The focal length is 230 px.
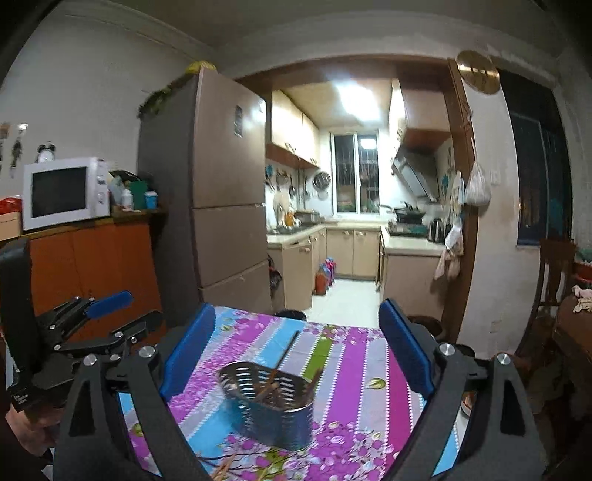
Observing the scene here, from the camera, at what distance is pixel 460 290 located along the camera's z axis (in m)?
1.20

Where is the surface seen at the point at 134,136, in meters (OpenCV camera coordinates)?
(-1.013, -0.677, 1.025)

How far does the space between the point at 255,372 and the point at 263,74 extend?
1.79m

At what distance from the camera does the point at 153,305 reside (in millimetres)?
927

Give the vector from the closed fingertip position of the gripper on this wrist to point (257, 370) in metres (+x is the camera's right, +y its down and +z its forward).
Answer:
(-0.066, 0.169, 0.198)

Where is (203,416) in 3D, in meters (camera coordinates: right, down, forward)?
(-0.184, 0.337, 0.321)

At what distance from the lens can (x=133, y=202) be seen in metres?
0.79

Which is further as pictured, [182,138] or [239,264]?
[239,264]

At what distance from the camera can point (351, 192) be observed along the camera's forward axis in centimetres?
352.8

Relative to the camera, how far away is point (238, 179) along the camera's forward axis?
1.11m

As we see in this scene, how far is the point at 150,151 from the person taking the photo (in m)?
1.00

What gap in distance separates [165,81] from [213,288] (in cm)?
149.4

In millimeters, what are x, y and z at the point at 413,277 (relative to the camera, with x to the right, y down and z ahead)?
(846, 240, 1496)

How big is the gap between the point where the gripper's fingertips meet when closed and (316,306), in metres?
2.40

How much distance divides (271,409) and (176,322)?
1080 mm

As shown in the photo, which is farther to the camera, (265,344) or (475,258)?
(475,258)

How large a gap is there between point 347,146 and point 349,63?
2325 millimetres

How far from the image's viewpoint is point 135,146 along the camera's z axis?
1.05 meters

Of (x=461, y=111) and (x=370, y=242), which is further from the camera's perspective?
(x=370, y=242)

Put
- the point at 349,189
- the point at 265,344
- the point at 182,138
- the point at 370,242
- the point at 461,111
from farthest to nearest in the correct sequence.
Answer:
the point at 349,189
the point at 370,242
the point at 461,111
the point at 182,138
the point at 265,344

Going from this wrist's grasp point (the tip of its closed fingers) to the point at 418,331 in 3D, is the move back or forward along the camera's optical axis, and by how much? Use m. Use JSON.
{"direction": "back", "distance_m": 0.042}

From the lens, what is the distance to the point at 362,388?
0.41 m

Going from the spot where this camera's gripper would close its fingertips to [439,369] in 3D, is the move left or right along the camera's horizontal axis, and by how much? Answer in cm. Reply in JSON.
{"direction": "right", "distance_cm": 5.5}

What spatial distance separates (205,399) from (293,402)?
206mm

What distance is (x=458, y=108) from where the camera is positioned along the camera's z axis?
96.6 centimetres

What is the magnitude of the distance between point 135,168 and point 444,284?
2250 millimetres

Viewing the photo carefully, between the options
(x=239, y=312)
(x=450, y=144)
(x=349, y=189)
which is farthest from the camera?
(x=349, y=189)
